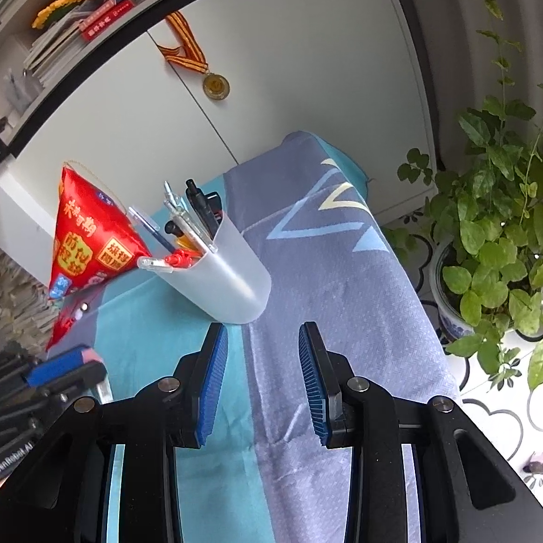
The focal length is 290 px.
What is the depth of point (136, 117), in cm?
54.3
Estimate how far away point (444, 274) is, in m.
0.38
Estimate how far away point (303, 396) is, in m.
0.20
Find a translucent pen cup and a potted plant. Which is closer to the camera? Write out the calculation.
Translucent pen cup: at (228, 283), depth ≈ 22.6 cm
Potted plant: at (492, 266), depth ≈ 27.8 cm
Compare the depths: 22.6 < 27.8
Closer: translucent pen cup
